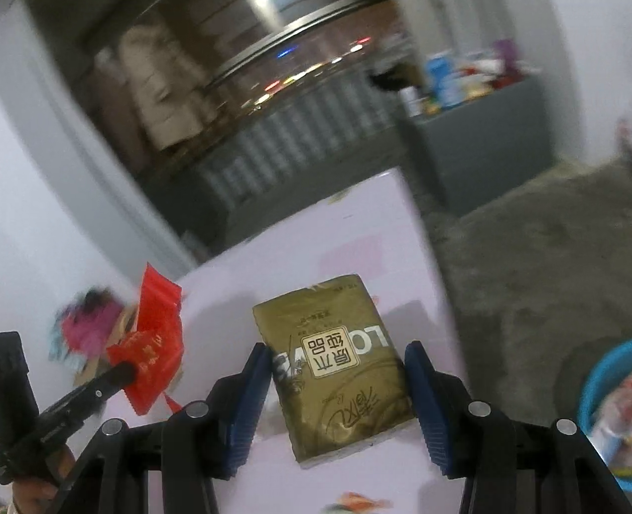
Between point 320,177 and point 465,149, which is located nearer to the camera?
point 465,149

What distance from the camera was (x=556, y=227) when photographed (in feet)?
2.433

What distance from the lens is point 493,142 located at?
0.889 m

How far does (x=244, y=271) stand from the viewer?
1.698 ft

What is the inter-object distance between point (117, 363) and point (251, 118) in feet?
7.913

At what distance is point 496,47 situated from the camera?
0.757 meters

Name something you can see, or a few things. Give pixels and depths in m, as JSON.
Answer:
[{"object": "grey floor", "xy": [533, 272], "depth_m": 0.689}, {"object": "gold tissue pack", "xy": [333, 362], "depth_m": 0.105}]

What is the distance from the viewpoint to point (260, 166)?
8.219 ft

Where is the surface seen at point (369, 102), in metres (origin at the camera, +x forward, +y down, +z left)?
(2.163, -1.226, -0.401)

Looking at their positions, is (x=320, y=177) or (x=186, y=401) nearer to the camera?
(x=186, y=401)

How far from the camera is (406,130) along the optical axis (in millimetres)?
1038

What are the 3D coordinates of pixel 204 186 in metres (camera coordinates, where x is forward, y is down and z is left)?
(2.592, -0.643, 1.010)

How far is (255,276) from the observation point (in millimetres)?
477

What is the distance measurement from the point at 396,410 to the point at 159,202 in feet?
7.176

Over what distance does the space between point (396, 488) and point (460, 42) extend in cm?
145.6

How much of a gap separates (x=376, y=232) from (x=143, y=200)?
4.530 feet

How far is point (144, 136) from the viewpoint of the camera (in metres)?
1.808

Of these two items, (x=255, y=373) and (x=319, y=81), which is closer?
(x=255, y=373)
